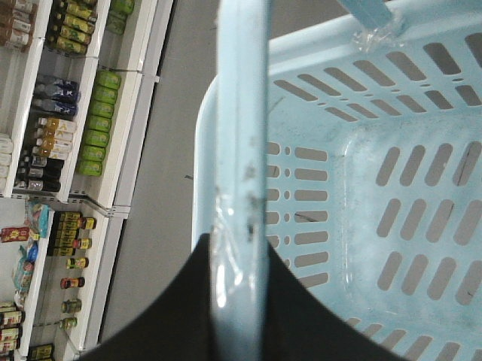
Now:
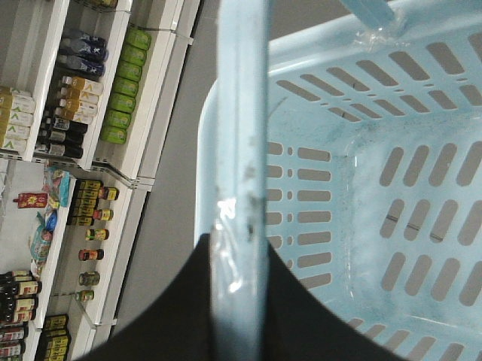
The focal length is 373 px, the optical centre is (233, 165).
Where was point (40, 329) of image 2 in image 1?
[25, 357]
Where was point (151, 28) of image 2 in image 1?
[120, 69]
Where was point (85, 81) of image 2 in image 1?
[59, 121]
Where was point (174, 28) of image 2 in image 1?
[140, 68]
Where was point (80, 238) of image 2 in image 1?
[61, 268]
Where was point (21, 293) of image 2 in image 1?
[5, 323]
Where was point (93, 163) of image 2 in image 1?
[71, 196]
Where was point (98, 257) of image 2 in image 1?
[79, 285]
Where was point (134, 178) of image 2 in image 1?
[110, 207]
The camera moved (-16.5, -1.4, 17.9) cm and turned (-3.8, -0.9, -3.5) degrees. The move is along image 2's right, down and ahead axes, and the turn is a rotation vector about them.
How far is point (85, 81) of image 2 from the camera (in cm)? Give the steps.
Match in image 1: (59, 121)
Lens distortion: small
Corrected for the turn = (59, 121) rotated by (3.8, 0.9, 3.5) degrees = (68, 86)
Parallax in x = 68 - 85 = -17 px
Pixels from centre = 68 - 233 = -165 px
Depth = (focal length * move right - pixels from centre * move ahead) / parallax = (373 * (-16.5) - (-165) * 17.9) / (-17) = (-6154.5 - (-2953.5)) / (-17) = -3201 / (-17) = 188.3 cm
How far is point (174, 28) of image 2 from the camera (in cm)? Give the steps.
Match in image 1: (140, 68)
Lens distortion: small
Corrected for the turn = (140, 68) rotated by (3.8, 0.9, 3.5) degrees = (151, 36)
Parallax in x = 151 - 174 = -23 px
Pixels from centre = 151 - 233 = -82 px
Depth = (focal length * move right - pixels from centre * move ahead) / parallax = (373 * (-16.5) - (-82) * 17.9) / (-23) = (-6154.5 - (-1467.8)) / (-23) = -4686.7 / (-23) = 203.8 cm
